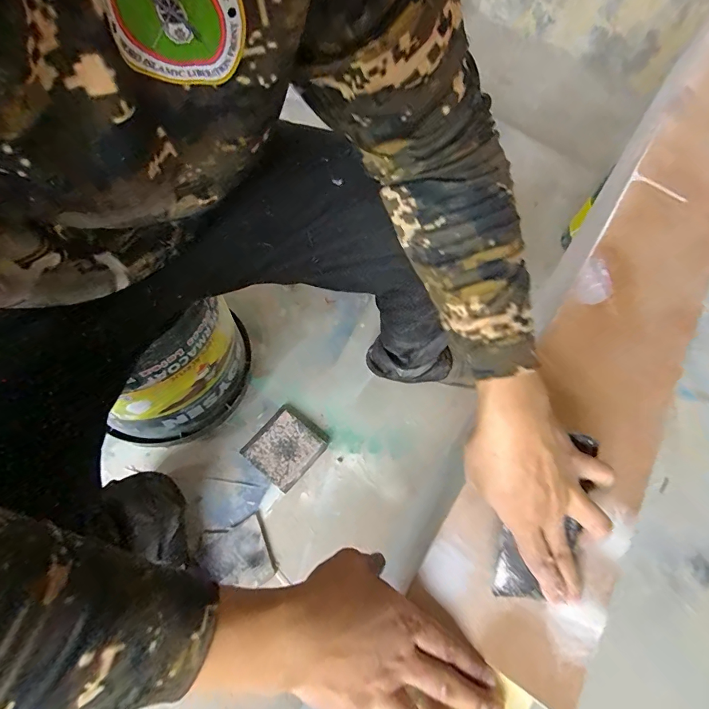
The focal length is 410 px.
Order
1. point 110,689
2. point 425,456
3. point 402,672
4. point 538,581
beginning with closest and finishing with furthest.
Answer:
point 110,689 → point 402,672 → point 538,581 → point 425,456

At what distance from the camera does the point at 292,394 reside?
82.7cm

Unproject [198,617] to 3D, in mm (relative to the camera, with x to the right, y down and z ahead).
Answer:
(-91, 154, 247)

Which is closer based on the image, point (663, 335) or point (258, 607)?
point (258, 607)

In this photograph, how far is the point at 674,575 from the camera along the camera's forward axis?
71.7 cm

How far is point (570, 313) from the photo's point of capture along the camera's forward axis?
0.483 m

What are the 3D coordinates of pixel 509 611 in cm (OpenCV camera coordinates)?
(12.8, 21.2, 34.6)

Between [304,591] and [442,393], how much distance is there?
0.600 meters

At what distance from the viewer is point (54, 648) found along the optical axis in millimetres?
212

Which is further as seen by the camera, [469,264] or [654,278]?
[654,278]

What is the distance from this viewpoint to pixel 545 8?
4.645ft

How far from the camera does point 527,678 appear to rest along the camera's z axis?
0.330 meters

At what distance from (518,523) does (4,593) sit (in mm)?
324

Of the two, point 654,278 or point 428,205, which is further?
point 654,278

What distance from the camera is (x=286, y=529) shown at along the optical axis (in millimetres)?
713

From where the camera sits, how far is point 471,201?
1.006ft

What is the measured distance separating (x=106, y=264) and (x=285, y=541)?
560 mm

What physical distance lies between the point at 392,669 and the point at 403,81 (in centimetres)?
39.5

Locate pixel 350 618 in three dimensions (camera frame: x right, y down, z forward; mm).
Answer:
(-3, 181, 290)

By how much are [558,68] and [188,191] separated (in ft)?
6.190

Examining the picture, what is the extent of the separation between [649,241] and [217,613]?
2.064 feet

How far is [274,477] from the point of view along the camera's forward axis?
73.4 centimetres

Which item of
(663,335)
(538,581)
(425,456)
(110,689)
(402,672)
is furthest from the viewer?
(425,456)
